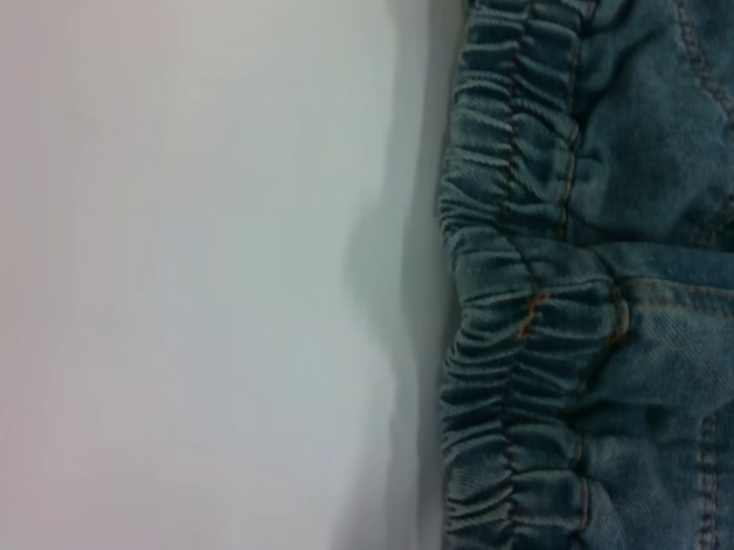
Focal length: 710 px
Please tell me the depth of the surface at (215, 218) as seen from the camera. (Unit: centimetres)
17.9 cm
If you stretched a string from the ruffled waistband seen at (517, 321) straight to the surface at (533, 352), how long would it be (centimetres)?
1.0 cm
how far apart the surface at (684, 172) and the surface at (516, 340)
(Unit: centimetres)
8.1 cm
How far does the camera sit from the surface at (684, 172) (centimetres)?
22.5 cm
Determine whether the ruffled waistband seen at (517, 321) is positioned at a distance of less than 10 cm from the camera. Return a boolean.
False
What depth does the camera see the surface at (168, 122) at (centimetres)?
17.7 cm
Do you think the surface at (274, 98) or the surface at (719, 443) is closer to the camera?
The surface at (274, 98)
